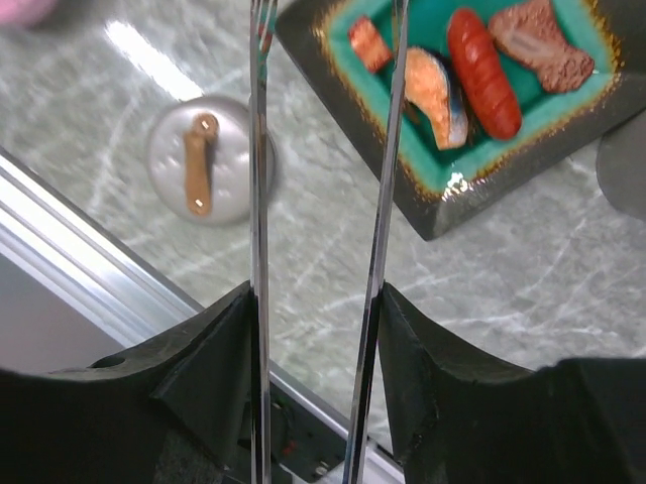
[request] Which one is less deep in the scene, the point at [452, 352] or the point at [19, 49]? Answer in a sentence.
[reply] That's the point at [452, 352].
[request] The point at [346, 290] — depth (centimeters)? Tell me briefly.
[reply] Around 37.0cm.
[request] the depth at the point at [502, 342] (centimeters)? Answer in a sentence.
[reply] I'd estimate 37.3cm.
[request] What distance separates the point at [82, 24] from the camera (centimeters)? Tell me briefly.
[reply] Around 31.6cm.
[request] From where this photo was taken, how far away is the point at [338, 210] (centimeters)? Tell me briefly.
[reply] 34.6cm from the camera.
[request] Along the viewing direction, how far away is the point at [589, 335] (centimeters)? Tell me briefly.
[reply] Roughly 36.2cm from the viewpoint.
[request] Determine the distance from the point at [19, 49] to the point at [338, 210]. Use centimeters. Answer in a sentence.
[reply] I'd say 29.7cm.
